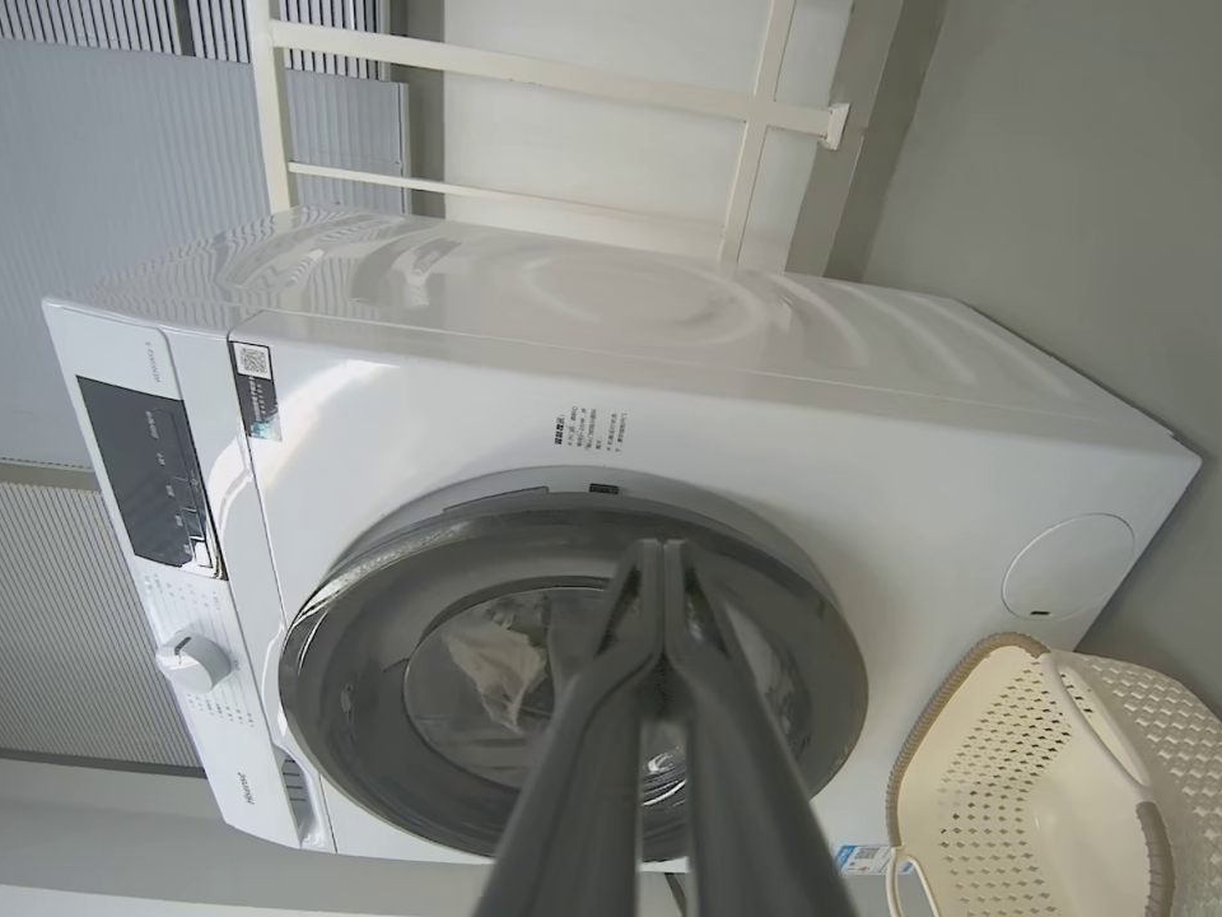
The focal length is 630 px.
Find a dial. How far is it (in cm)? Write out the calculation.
Position in the image: (194, 661)
Opposite edges: (175, 632), (210, 689)
Size in the image = √((210 − 175)² + (689 − 632)²) = 67 px
True size ≈ 5.5 cm
Depth = focal length × true size ÷ size in the image = 630 × 5.5 ÷ 67 = 51.7 cm
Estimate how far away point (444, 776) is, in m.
0.561
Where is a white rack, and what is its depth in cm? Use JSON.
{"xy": [560, 74], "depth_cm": 95.7}
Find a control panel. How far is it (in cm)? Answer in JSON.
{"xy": [140, 473], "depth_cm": 42.6}
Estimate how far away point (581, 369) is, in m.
0.394
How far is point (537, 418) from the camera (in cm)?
39.8
